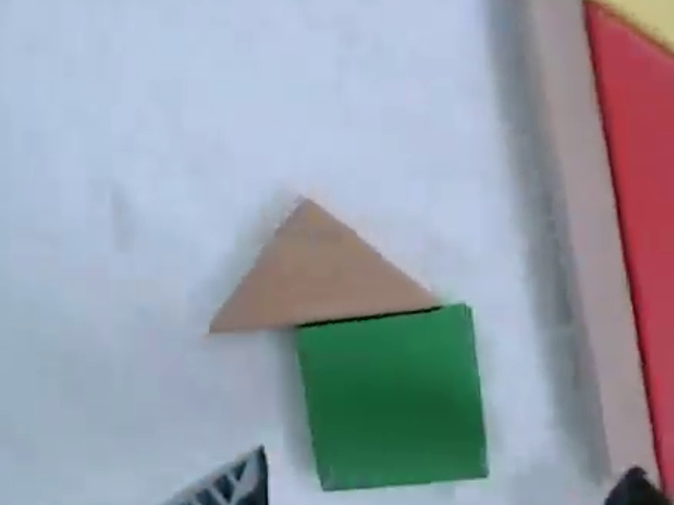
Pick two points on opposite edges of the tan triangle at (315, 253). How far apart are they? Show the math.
Actual span ≈ 2.5 cm
Opposite edges: (308, 199), (325, 321)
Span in pixels = sqrt((325 - 308)^2 + (321 - 199)^2) = 123 px
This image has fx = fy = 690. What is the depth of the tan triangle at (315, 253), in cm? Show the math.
Depth = focal length * actual span / span in pixels = 690 * 2.5 / 123 = 14.0 cm
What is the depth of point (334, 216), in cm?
14.6
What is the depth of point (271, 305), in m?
0.142
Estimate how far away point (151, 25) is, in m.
0.142
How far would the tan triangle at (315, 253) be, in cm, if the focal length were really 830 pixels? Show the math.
Depth = focal length * actual span / span in pixels = 830 * 2.5 / 123 = 16.9 cm
